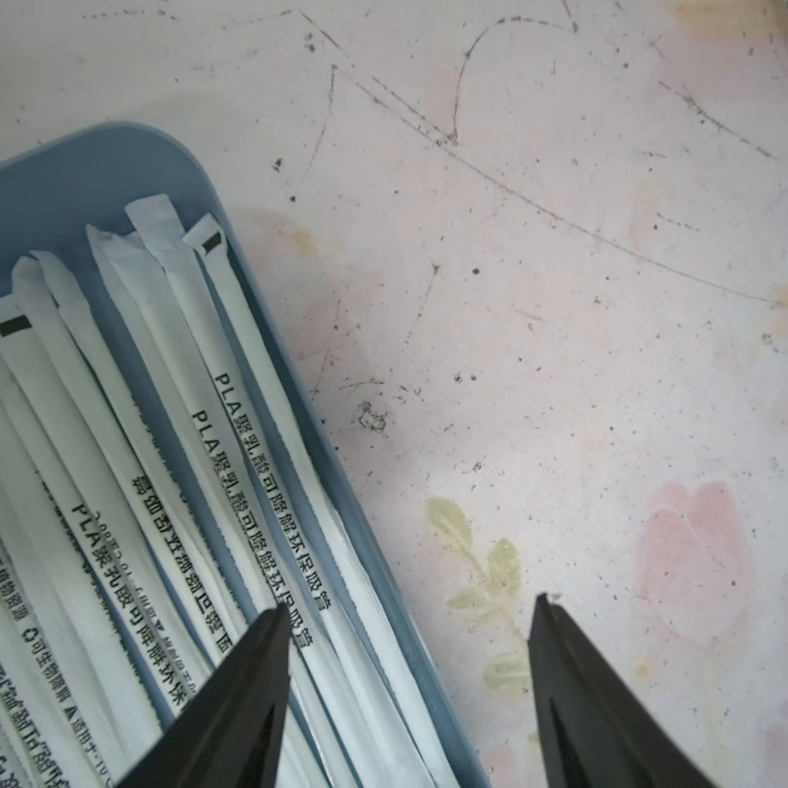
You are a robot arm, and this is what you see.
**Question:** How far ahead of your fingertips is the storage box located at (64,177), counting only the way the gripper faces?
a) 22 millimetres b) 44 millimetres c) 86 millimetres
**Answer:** c) 86 millimetres

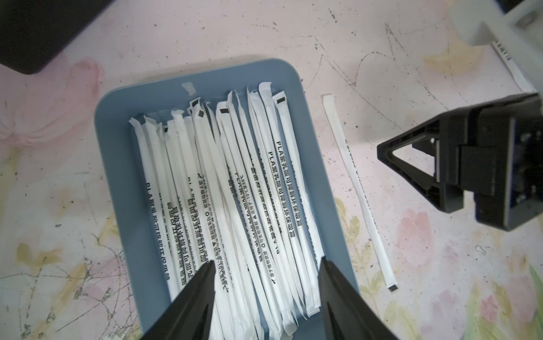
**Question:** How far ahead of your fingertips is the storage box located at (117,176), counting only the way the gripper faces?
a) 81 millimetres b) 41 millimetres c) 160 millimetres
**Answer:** a) 81 millimetres

